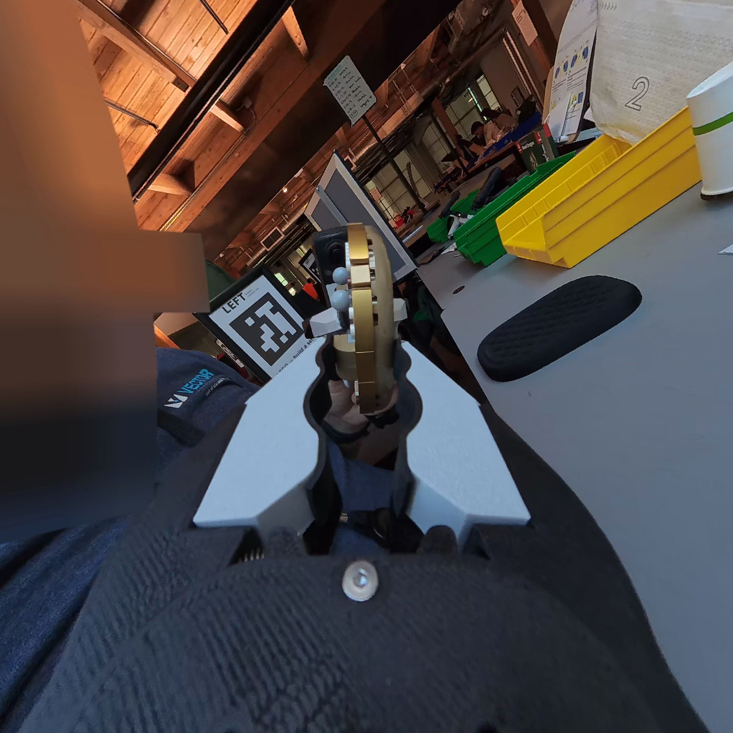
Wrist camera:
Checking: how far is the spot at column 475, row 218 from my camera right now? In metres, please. 0.938 m
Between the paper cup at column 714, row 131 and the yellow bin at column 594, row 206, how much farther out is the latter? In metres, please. 0.114 m
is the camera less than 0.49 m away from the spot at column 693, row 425 yes
